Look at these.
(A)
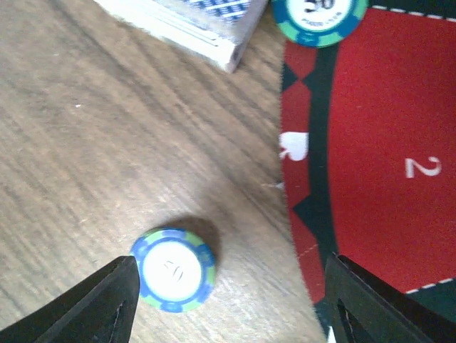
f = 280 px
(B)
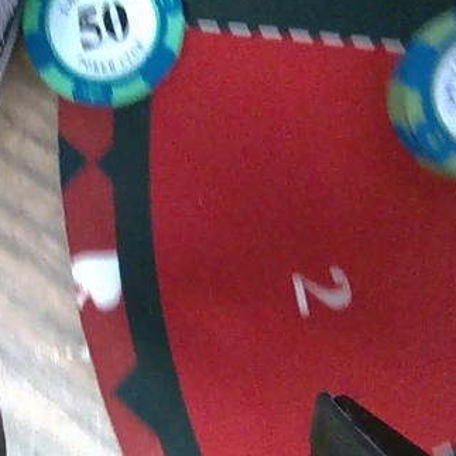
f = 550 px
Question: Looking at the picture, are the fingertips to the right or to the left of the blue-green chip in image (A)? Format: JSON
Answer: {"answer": "left"}

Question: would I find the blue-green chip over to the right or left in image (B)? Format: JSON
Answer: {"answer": "left"}

